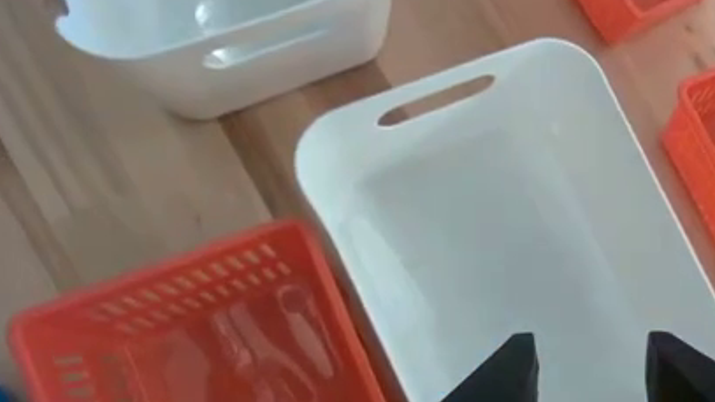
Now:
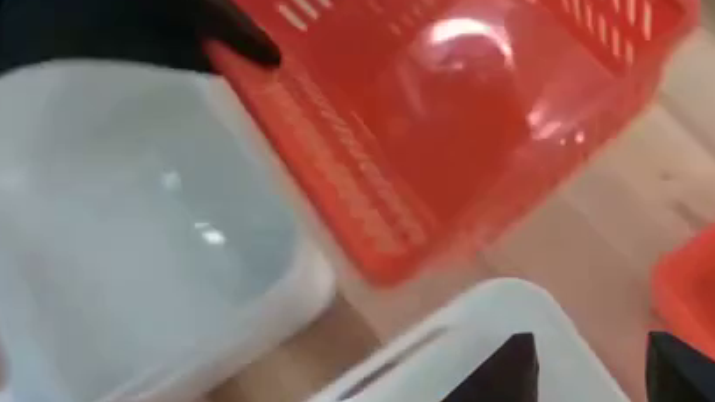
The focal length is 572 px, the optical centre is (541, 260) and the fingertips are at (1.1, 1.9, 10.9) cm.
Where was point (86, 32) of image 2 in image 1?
out of view
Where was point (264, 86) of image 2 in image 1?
out of view
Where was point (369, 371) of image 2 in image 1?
[415, 97]
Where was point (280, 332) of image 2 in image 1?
[328, 63]
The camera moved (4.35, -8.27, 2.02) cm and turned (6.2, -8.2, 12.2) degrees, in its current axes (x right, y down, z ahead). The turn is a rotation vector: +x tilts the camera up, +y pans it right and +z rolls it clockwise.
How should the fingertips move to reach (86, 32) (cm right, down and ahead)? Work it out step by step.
In image 1: out of view, so can't triangulate
Depth by eye ~ 16.6 cm
Right of the camera ~ -13.4 cm
Down from the camera ~ -6.7 cm
From the fingertips = (right, down, depth) - fingertips = (-13.4, -6.7, 16.6) - (1.1, 1.9, 10.9) = (-14.5, -8.6, 5.7) cm
Is that point where the fingertips would close? no
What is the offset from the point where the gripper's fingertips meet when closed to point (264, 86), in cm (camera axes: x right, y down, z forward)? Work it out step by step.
In image 1: out of view, so can't triangulate
Depth by eye ~ 18.1 cm
Right of the camera ~ -8.9 cm
Down from the camera ~ -5.6 cm
From the fingertips = (right, down, depth) - fingertips = (-8.9, -5.6, 18.1) - (1.1, 1.9, 10.9) = (-10.0, -7.5, 7.2) cm
Is that point where the fingertips would close? no
